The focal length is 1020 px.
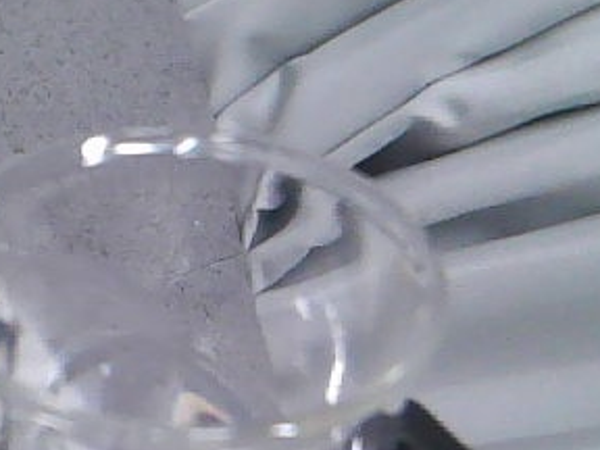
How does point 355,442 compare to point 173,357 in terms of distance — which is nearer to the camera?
point 355,442

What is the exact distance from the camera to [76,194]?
12.9 centimetres

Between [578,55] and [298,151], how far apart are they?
0.158m

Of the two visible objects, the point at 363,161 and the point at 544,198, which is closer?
the point at 544,198

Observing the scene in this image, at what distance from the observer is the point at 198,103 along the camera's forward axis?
1.969ft

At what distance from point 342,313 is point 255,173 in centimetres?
3.2

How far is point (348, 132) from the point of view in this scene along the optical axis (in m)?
0.559

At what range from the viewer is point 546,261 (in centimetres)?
52.9

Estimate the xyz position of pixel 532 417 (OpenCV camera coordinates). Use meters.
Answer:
(0.125, 0.104, 0.578)

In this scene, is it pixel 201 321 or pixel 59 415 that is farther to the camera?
pixel 201 321

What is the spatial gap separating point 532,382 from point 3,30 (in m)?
0.335

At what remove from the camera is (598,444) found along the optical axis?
0.575 metres

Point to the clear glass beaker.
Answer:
(176, 428)

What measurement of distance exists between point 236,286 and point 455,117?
410 mm

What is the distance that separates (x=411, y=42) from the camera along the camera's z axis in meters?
0.541

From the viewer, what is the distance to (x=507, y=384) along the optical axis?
58.0 cm

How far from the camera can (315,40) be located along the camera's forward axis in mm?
592

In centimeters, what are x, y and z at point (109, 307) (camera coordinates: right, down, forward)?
(-2.2, 1.0, 11.9)
